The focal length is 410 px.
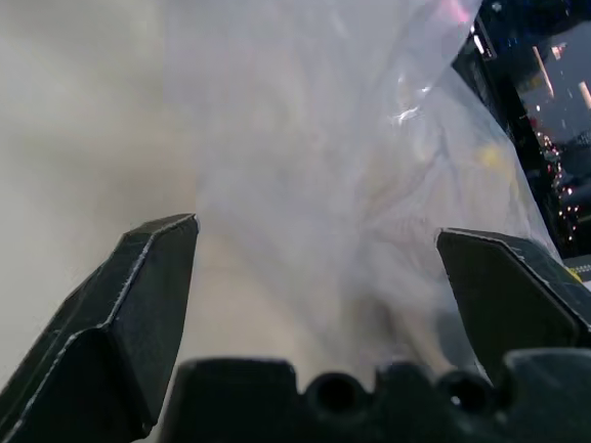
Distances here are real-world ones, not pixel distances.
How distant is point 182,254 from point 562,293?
73 mm

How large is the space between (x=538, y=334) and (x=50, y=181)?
0.342 feet

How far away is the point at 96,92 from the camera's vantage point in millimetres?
109

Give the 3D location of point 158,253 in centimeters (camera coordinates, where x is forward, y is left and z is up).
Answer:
(7.5, 2.6, -0.6)

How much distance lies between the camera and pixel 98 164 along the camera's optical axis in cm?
10.3

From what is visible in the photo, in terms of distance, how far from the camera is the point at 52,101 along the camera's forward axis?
10.0cm

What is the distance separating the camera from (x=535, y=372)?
50mm

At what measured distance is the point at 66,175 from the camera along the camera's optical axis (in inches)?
3.75

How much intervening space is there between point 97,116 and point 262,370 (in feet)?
0.283

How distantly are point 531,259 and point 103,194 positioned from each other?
0.096 metres

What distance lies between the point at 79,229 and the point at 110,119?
0.035m

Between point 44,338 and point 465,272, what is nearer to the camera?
point 44,338

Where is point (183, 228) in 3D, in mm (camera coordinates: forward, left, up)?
(95, 26, -2)

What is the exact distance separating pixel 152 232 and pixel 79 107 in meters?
0.050

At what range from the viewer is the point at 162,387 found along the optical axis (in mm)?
75

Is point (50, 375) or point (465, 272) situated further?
point (465, 272)

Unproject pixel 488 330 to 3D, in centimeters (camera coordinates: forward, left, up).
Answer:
(8.3, -3.9, -2.2)

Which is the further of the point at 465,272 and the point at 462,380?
the point at 465,272

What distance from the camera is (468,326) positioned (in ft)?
0.299

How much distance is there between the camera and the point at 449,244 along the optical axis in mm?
102

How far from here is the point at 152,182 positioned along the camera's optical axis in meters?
0.110
